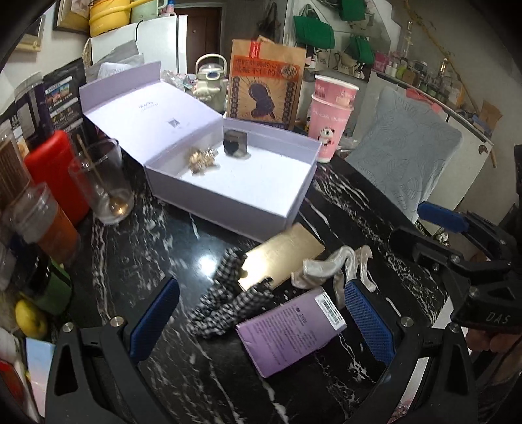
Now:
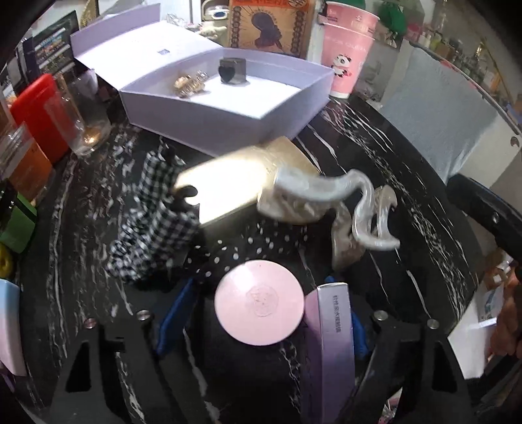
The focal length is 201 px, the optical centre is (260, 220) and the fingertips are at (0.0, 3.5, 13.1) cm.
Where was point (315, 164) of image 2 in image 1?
[316, 234]
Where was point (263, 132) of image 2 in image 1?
[284, 223]
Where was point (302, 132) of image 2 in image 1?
[302, 206]
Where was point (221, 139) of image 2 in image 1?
[246, 222]
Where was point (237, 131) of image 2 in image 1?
[262, 220]
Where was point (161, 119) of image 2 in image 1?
[188, 200]
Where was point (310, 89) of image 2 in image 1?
[309, 172]
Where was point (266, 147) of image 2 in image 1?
[288, 234]
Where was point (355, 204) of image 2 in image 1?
[346, 268]
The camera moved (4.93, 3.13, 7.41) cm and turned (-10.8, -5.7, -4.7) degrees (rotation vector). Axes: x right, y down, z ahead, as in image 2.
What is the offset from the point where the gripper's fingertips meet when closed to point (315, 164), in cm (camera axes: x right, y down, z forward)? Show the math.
Same point in image 1: (316, 234)
Lens distortion: too large to triangulate
Depth by eye ≈ 18.9 cm
Right of the camera ≈ 5.5 cm
Down from the camera ≈ -5.6 cm
From the fingertips = (right, down, depth) − fingertips = (5.5, -5.6, 18.9) − (0.0, 3.5, 13.1) = (5.5, -9.1, 5.8) cm
Would the fingertips close on that exact spot? no
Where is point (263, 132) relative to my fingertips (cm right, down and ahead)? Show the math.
Same point in image 1: (284, 223)
Lens distortion: too large to triangulate
Depth by eye ≈ 14.1 cm
Right of the camera ≈ 0.2 cm
Down from the camera ≈ -6.7 cm
From the fingertips = (right, down, depth) − fingertips = (0.2, -6.7, 14.1) − (0.0, 3.5, 13.1) = (0.2, -10.2, 1.0) cm
Would the fingertips close on that exact spot? no
